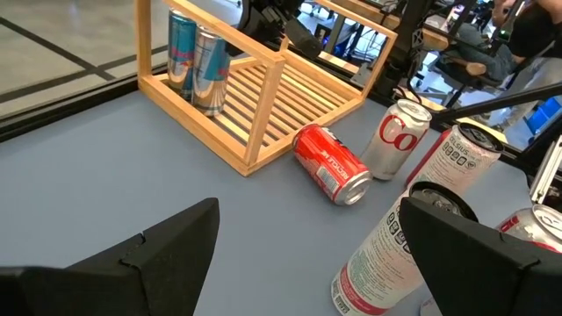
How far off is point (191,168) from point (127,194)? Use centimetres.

8.1 cm

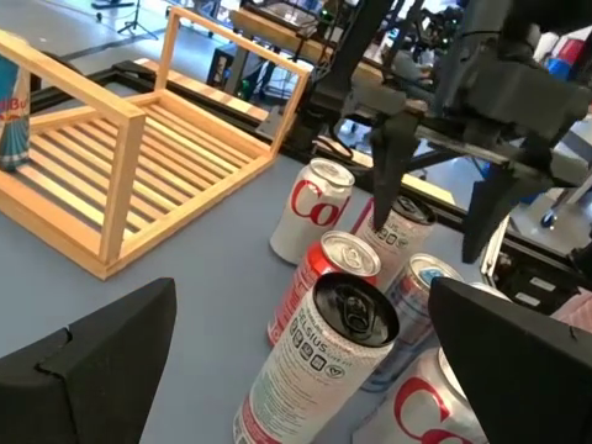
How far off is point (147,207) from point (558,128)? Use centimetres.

38.1 cm

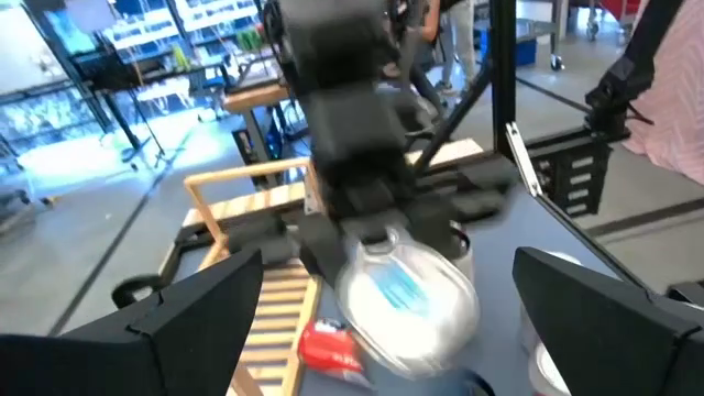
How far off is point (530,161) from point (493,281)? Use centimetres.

39.2 cm

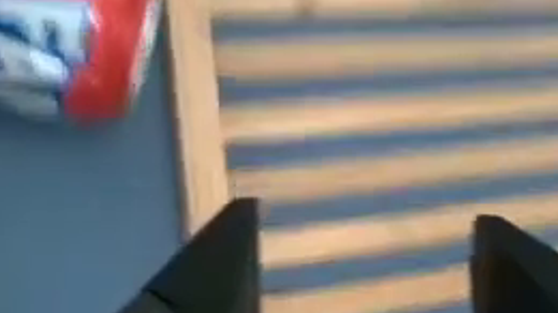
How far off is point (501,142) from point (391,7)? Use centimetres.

8.1 cm

